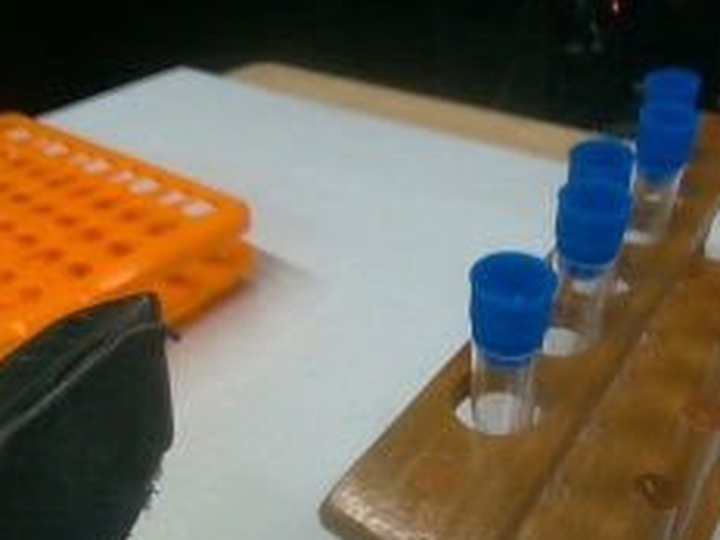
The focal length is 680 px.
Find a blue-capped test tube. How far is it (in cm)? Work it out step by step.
Location: (513, 277)
Edge pixels: (473, 342), (541, 342)
Size in pixels = 541 - 473 = 68 px
Actual size: about 1.3 cm
Depth = focal length * actual size / size in pixels = 680 * 1.3 / 68 = 13.0 cm
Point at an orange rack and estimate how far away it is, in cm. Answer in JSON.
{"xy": [4, 221], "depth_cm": 32.1}
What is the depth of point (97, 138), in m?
0.530
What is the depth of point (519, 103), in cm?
165.4
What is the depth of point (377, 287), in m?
0.344
